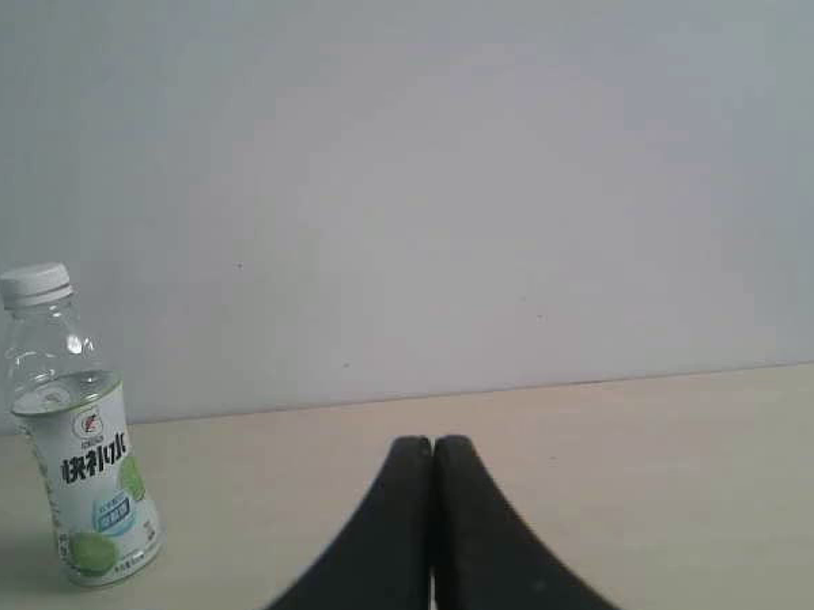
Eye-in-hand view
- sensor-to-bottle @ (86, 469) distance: 17.8 inches
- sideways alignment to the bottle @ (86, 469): Left: 8.9 inches
